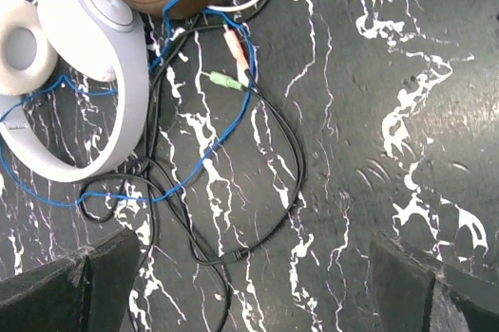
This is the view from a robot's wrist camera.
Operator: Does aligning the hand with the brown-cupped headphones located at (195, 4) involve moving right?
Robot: no
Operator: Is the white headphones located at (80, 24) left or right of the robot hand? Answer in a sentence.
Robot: To line up with the white headphones located at (80, 24), the gripper must shift left.
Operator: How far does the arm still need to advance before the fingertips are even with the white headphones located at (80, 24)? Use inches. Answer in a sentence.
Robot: The forward offset of the white headphones located at (80, 24) from the gripper's fingertips along the approach axis is 8.4 inches.
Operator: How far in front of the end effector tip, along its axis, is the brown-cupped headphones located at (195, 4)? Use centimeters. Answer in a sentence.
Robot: For the fingertips to be even with the brown-cupped headphones located at (195, 4), the arm must advance 22.6 centimeters.
